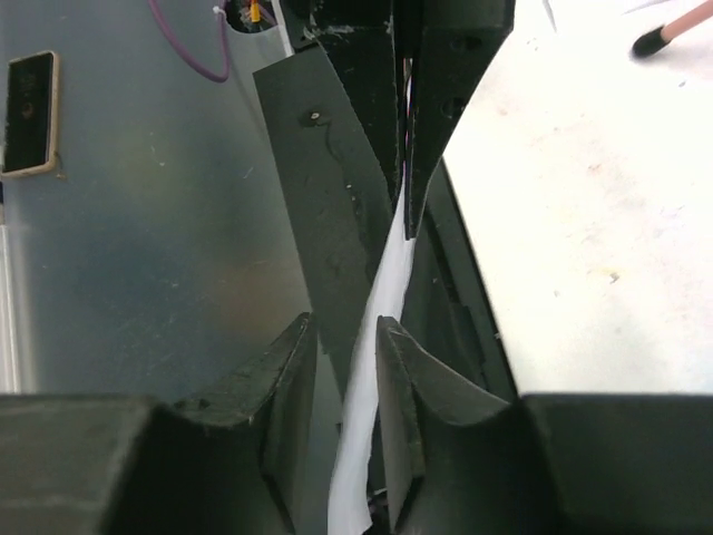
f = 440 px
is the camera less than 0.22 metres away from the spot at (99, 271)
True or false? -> false
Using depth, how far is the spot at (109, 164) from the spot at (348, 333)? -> They're about 0.368 metres apart.
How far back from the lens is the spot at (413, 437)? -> Its depth is about 0.066 metres.
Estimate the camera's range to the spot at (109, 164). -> The depth is 0.535 metres.
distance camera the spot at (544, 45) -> The depth is 0.429 metres.
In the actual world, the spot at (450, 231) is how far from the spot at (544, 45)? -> They're about 0.209 metres apart.
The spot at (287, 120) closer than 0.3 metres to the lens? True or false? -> false
